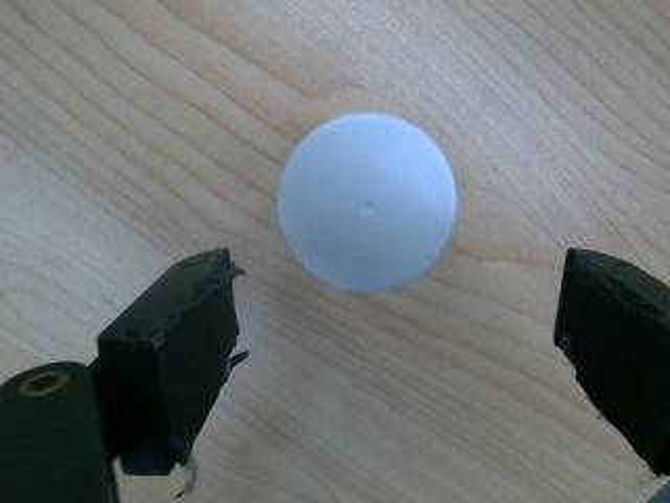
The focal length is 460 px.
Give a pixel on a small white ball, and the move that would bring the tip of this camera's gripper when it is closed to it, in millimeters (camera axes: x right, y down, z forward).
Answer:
[367,204], offset (-8, -17, -11)

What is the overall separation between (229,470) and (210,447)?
12 millimetres

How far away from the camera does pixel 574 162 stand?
5.88 inches

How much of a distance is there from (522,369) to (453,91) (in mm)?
104

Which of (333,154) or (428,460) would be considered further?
(428,460)

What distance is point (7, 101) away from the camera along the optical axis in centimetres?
14.6

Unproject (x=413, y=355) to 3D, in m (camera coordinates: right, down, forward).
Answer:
(0.029, 0.038, 0.166)

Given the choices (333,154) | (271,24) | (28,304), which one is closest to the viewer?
(333,154)

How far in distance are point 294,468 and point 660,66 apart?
193 millimetres

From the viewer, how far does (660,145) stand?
0.485 ft

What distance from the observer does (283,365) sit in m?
0.167

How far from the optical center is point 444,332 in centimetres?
16.4

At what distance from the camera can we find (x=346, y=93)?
0.145 metres

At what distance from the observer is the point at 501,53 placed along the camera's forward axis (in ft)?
0.464

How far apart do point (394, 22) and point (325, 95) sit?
1.21 inches

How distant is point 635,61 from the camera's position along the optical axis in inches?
5.57

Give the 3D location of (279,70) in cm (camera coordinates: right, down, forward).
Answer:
(-1.7, -5.7, 14.3)
